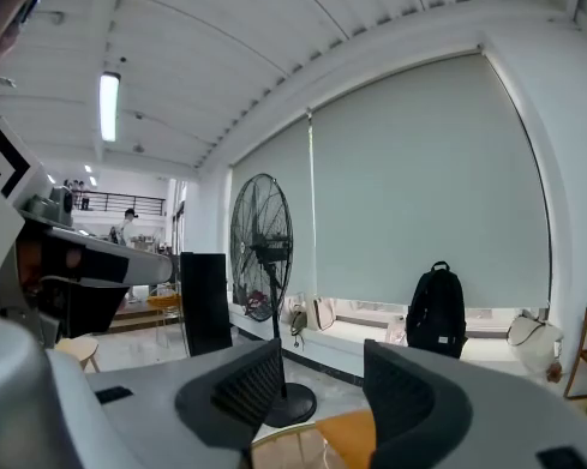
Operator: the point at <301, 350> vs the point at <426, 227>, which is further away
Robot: The point at <301, 350>.
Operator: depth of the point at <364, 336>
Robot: 3.4 ft.
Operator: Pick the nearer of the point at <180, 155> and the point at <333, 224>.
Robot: The point at <333, 224>.
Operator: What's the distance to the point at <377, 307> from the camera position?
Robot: 4.3 ft.
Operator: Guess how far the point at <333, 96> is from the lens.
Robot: 4.8 ft.
